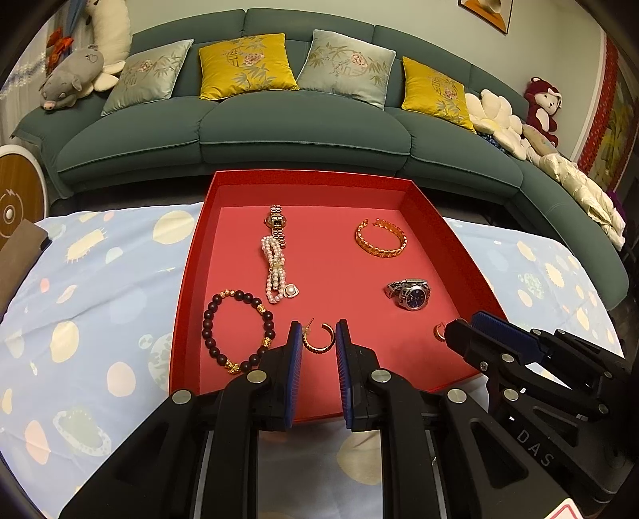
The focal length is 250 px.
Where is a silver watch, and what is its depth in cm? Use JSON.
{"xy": [409, 294], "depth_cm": 20.6}
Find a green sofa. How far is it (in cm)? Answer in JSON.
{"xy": [304, 132], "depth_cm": 66.1}
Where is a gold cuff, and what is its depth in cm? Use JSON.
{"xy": [382, 240], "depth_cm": 27.3}
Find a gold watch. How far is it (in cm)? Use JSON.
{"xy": [276, 222], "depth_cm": 25.0}
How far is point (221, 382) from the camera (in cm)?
14.6
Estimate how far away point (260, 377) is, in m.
0.073
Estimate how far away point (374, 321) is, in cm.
20.1
